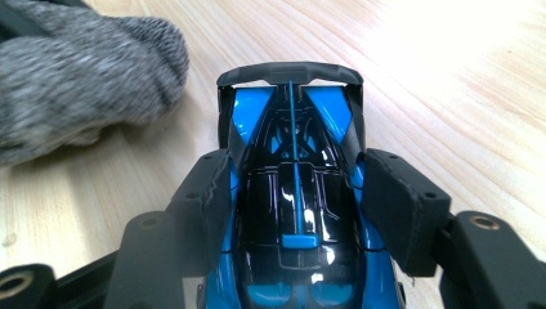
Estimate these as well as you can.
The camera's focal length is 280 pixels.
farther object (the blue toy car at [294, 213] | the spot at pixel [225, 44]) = the spot at pixel [225, 44]
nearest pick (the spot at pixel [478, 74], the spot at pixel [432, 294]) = the spot at pixel [432, 294]
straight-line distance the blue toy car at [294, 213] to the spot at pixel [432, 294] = 0.062 m
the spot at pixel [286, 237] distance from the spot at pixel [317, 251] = 0.010 m
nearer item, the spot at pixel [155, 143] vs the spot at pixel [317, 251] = the spot at pixel [317, 251]
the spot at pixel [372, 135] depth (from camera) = 0.151 m
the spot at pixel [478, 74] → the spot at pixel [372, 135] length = 0.089 m
